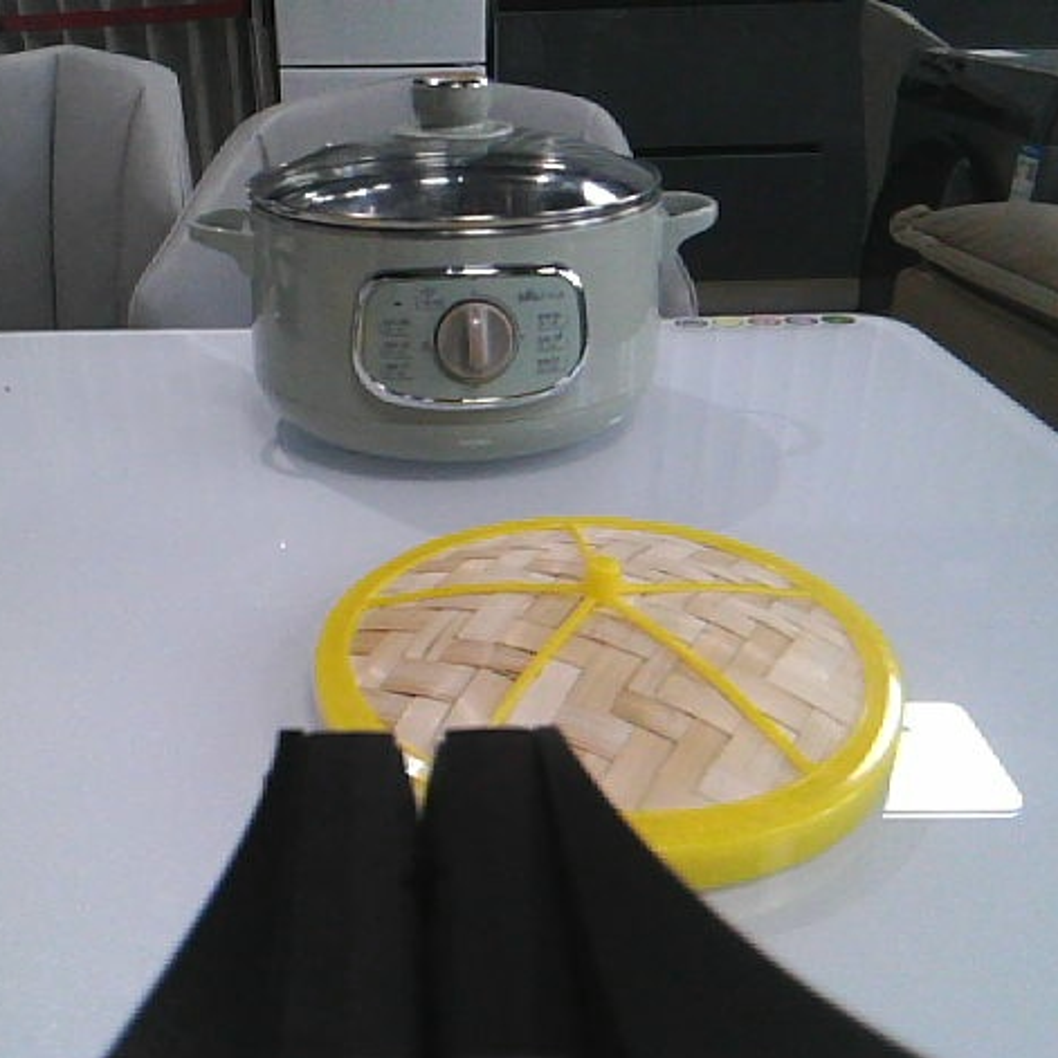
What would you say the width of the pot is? Something like 25.2 cm.
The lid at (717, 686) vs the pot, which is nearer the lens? The lid is in front.
